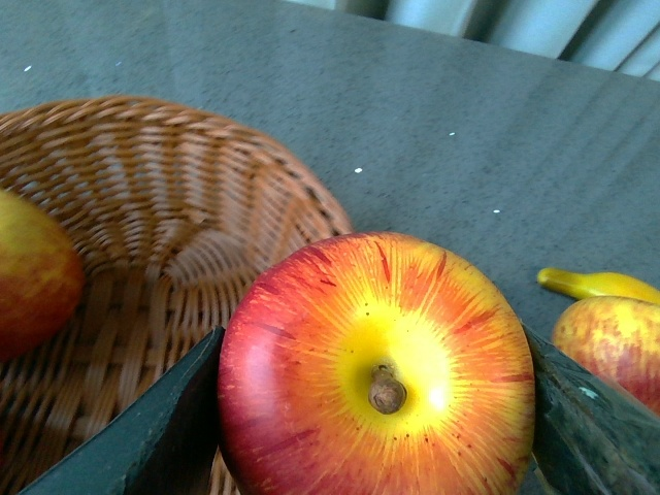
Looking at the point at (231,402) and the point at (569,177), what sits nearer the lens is the point at (231,402).
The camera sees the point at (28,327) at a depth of 16.3 centimetres.
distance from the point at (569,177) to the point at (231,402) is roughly 39.3 centimetres
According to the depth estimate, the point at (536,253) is 31.5 centimetres from the camera.
